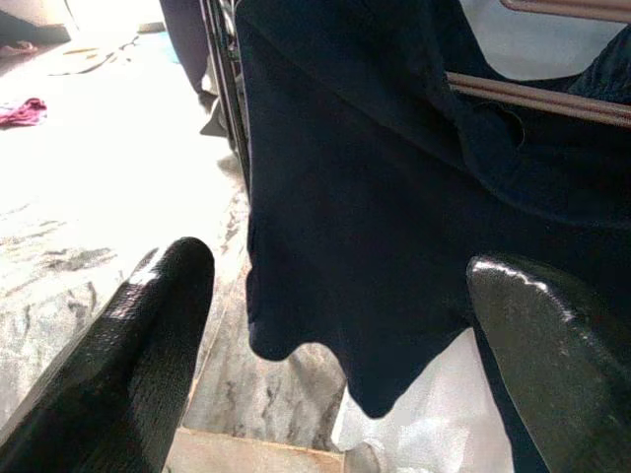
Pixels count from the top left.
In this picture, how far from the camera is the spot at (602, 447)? 2.4 inches.
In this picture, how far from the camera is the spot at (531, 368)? 3.0 inches.
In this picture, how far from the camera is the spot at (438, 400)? 18.1 inches.
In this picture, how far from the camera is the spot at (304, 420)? 29.4 inches.
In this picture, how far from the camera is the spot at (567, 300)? 2.7 inches.
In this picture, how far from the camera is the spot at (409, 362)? 15.2 inches.
